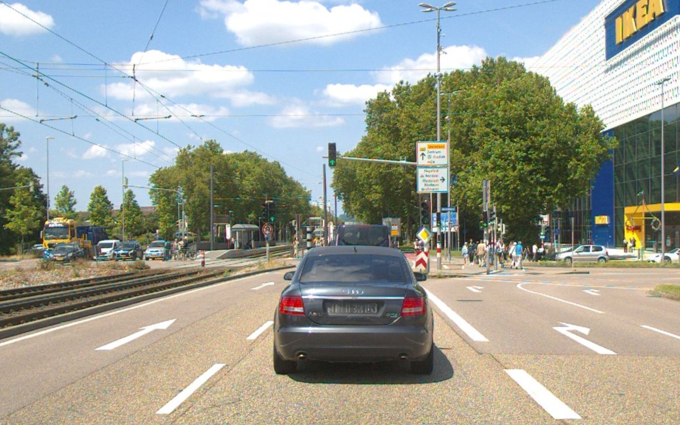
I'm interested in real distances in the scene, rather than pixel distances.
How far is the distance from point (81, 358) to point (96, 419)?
4014 mm

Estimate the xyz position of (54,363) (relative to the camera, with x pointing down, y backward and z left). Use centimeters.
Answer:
(177, -1111, 351)

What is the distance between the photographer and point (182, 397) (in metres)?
8.55

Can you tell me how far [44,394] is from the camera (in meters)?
8.91

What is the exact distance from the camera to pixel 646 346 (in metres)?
12.9

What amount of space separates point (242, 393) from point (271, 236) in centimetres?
4169

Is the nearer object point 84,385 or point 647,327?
point 84,385

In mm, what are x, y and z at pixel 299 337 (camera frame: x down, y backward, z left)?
(1242, -9258, 416)

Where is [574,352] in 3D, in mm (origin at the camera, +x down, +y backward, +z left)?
(1860, -12294, -3275)

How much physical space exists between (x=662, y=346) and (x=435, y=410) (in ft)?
20.8

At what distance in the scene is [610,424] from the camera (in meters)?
7.37

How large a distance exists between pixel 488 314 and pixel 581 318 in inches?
76.9

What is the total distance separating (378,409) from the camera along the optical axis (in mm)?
8089

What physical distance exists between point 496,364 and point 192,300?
12.6 metres

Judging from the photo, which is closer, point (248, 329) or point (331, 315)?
point (331, 315)

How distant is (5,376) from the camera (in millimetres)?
10071

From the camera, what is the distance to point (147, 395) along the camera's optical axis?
875cm

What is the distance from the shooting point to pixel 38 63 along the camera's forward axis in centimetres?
3023

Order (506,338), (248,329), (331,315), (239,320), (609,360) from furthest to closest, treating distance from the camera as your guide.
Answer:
(239,320) → (248,329) → (506,338) → (609,360) → (331,315)

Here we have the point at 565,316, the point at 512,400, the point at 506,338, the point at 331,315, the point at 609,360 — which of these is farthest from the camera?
the point at 565,316

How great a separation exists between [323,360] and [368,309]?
0.68 metres

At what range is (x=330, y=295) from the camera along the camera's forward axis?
921cm

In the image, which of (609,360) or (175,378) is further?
(609,360)
